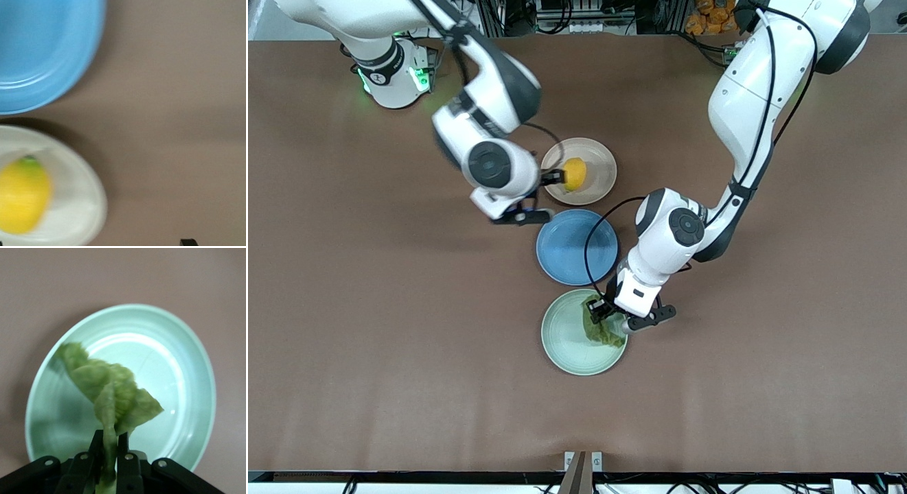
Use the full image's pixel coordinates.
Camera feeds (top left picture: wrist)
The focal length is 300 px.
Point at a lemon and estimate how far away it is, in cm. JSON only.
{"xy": [20, 196], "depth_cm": 31.1}
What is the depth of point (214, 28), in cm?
24.8
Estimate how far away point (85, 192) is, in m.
0.338
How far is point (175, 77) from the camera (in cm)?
27.3
